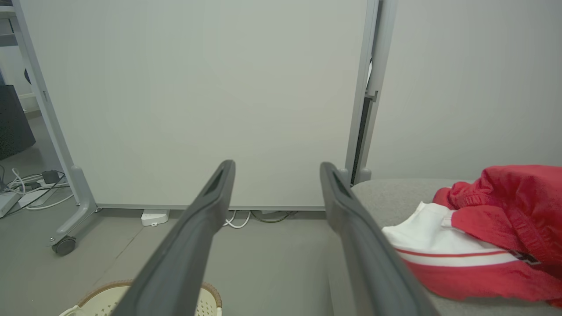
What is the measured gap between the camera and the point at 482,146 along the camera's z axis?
27.69 inches

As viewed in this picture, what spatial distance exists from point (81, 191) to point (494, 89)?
1439 millimetres

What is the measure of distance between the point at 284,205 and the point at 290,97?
400mm

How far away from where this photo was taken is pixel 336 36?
0.58 m

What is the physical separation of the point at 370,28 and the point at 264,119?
38.7 centimetres

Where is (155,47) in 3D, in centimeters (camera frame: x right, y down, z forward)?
(-34.8, -30.3, 59.1)

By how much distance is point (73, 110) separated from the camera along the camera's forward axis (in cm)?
66.2

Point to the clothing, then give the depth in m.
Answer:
(505,206), 0.244 m

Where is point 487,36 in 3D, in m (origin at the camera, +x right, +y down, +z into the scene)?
(0.581, -0.333, 0.565)

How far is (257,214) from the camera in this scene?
0.89m

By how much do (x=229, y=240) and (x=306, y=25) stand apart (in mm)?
722

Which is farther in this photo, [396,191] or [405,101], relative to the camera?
[405,101]

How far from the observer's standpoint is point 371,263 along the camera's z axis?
6.1 cm

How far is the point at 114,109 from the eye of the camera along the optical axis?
0.66 metres

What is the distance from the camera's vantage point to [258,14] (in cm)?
56.0

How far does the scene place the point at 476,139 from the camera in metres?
0.69

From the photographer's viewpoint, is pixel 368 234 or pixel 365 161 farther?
pixel 365 161

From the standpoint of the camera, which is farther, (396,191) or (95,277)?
(95,277)
